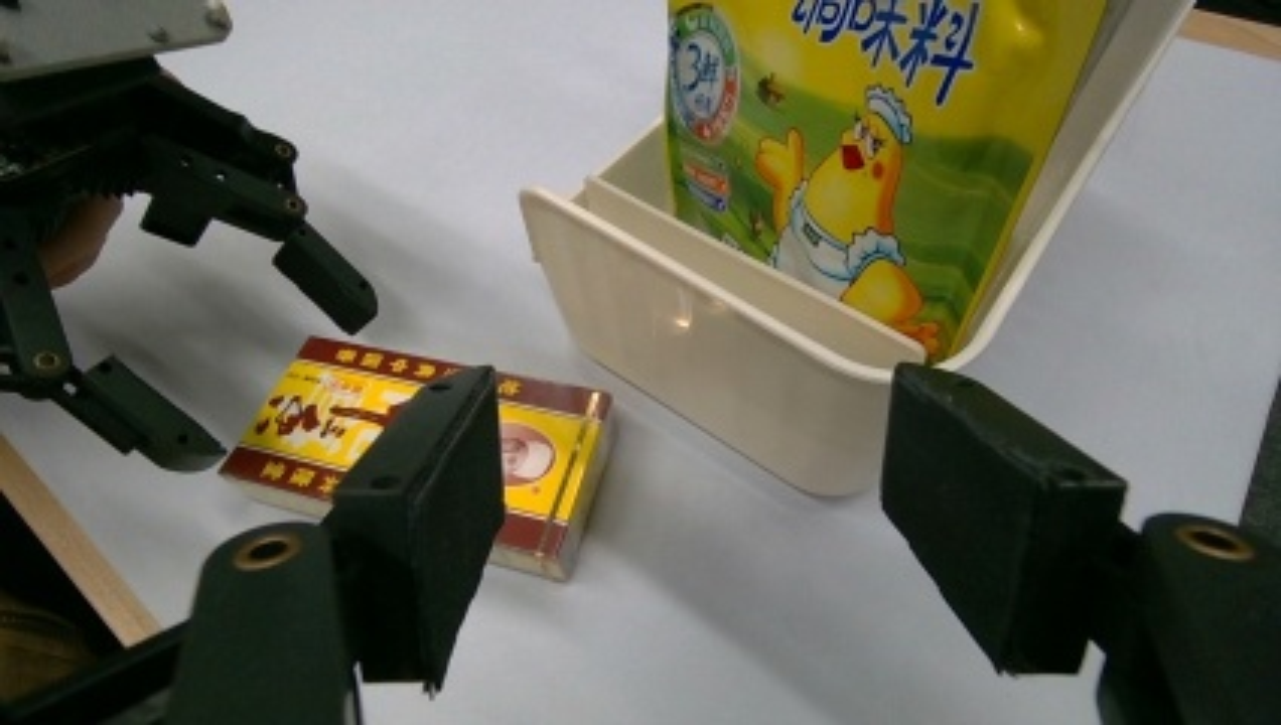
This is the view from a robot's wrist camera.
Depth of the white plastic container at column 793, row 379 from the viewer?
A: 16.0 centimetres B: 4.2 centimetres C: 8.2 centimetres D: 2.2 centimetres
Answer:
A
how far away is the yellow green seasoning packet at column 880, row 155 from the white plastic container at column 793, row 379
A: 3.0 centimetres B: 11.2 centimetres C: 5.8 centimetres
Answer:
C
